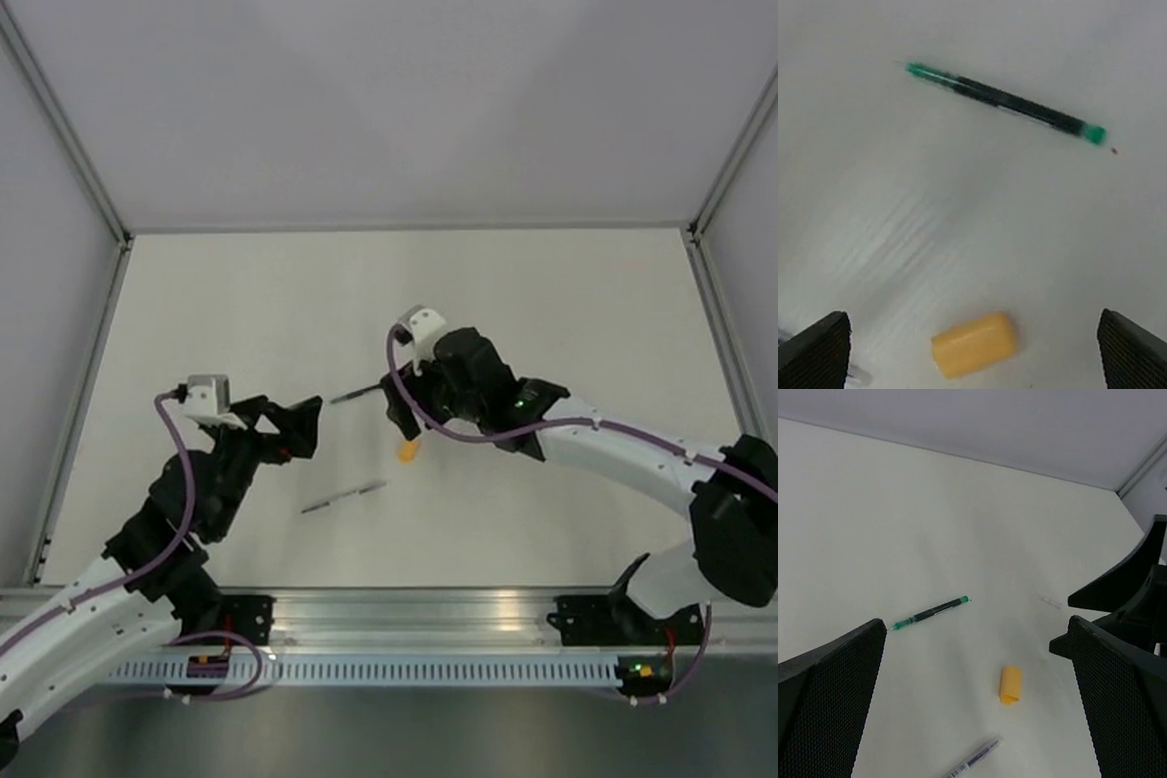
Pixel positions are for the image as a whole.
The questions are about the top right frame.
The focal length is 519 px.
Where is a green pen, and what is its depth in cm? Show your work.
Position in the image: (1007, 104)
Opposite edges: (906, 64), (1108, 139)
Span in the image = √((1108 − 906)² + (139 − 64)²) = 215 px
Actual span ≈ 12.0 cm
Distance = focal length × actual span / span in the image = 519 × 12.0 / 215 = 29.0 cm
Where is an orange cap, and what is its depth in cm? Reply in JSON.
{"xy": [974, 343], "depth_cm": 25.8}
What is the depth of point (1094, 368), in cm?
26.8
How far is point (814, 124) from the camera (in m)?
0.295
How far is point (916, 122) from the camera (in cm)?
28.9
